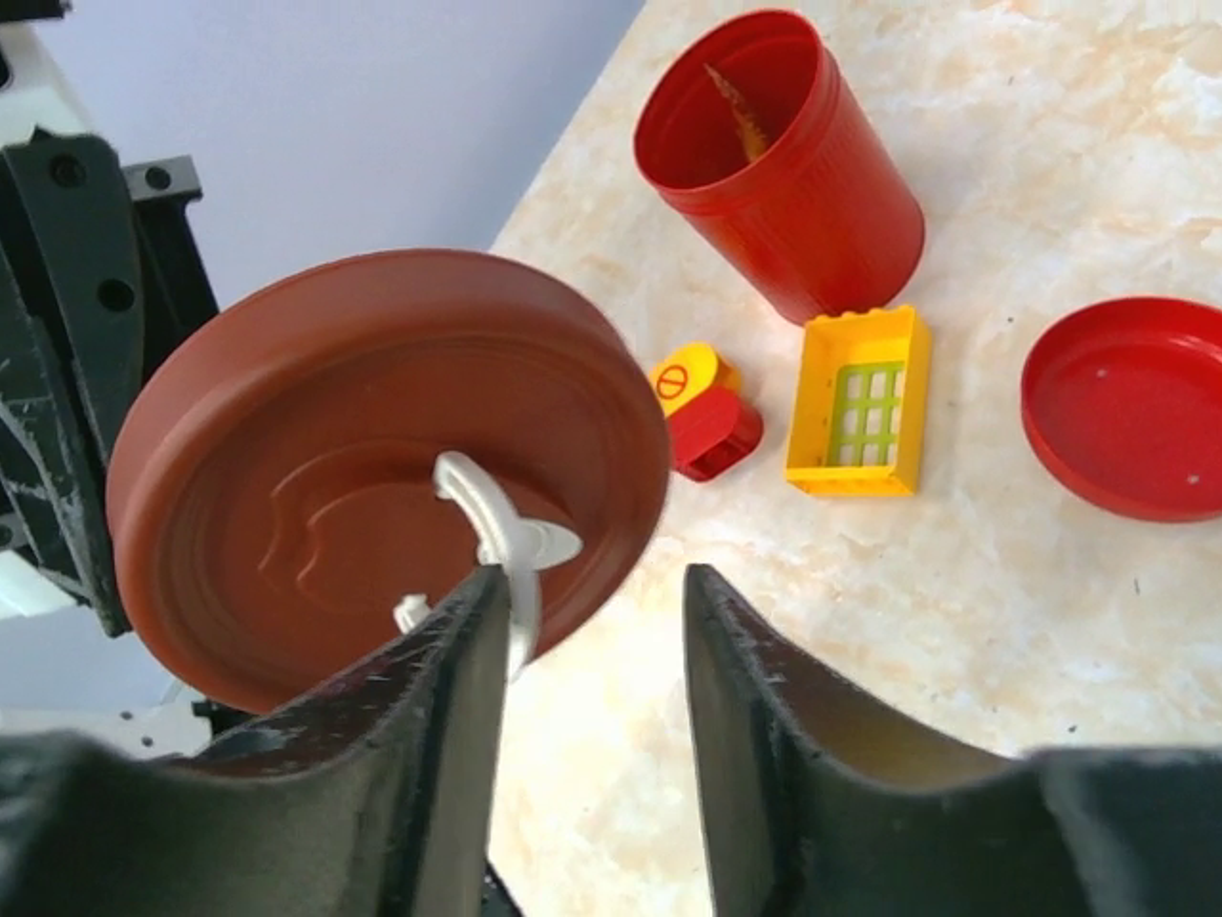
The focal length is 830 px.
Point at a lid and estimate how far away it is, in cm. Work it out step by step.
Location: (413, 354)
Edge pixels: (111, 525), (659, 411)
Size in pixels = sqrt((659 - 111)^2 + (525 - 411)^2) = 560 px
Actual size ≈ 10.1 cm
Distance = focal length * actual size / size in pixels = 830 * 10.1 / 560 = 15.0 cm
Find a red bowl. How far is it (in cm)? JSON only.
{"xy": [1167, 392], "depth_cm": 37.8}
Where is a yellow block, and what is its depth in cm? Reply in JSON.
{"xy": [694, 367], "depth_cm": 52.2}
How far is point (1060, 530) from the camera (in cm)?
39.5
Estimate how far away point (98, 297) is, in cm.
19.0
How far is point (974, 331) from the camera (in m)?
0.453
